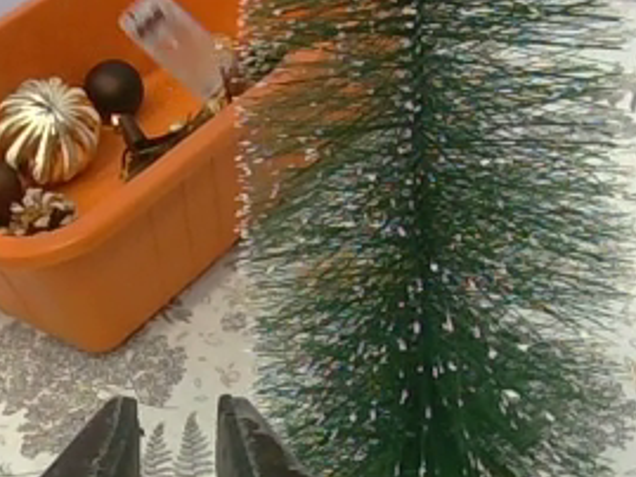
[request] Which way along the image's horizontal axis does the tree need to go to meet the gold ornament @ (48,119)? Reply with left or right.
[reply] left
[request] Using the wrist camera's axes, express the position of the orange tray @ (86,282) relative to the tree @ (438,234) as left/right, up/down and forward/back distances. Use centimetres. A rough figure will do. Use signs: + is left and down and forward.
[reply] (+13, +1, +18)
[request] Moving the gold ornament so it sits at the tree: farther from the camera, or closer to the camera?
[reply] closer
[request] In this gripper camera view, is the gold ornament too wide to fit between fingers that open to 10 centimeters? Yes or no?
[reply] No
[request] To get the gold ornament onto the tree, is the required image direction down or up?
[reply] down
